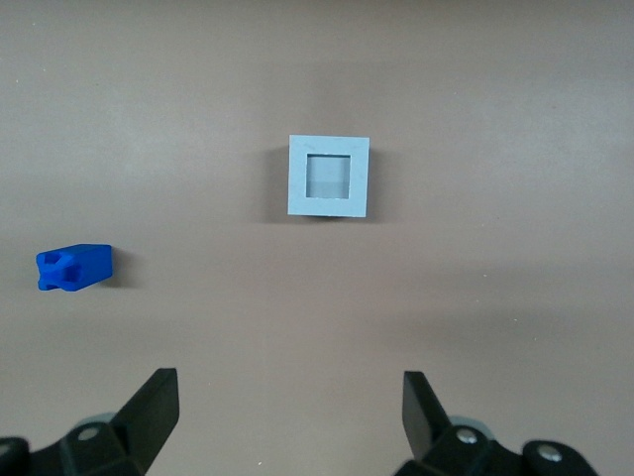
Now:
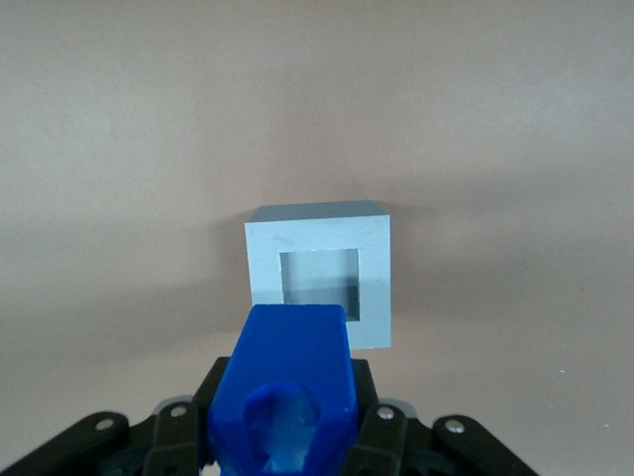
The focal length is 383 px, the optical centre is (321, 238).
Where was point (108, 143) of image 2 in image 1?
[211, 96]
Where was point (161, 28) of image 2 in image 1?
[251, 34]
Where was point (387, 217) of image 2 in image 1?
[368, 139]
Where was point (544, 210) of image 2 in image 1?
[472, 162]
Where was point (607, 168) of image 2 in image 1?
[513, 139]
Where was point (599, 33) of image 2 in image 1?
[507, 57]
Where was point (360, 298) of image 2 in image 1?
[349, 185]
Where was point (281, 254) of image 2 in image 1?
[308, 155]
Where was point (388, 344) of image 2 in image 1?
[364, 215]
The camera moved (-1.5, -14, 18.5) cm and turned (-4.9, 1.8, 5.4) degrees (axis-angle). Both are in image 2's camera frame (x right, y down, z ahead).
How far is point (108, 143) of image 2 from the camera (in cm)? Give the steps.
Match in image 1: (211, 96)
Lens distortion: small
With the camera's turn undone = (211, 96) rotated by (4.9, -1.8, -5.4) degrees = (179, 68)
Parallax in y = 68 - 143 = -75 px
Pixels from centre = 68 - 238 = -170 px
Depth = (focal length × move down - pixels from centre × move ahead) / parallax = (383 × (-14) - (-170) × 18.5) / (-75) = (-5362 - (-3145)) / (-75) = -2217 / (-75) = 29.6 cm
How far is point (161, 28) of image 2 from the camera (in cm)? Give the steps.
Match in image 1: (251, 34)
Lens distortion: small
With the camera's turn undone = (251, 34) rotated by (4.9, -1.8, -5.4) degrees = (213, -3)
Parallax in x = 213 - 161 = 52 px
Pixels from centre = 213 - 321 = -108 px
Depth = (focal length × move right - pixels from centre × move ahead) / parallax = (383 × (-1.5) - (-108) × 18.5) / 52 = (-574.5 - (-1998)) / 52 = 1423.5 / 52 = 27.4 cm
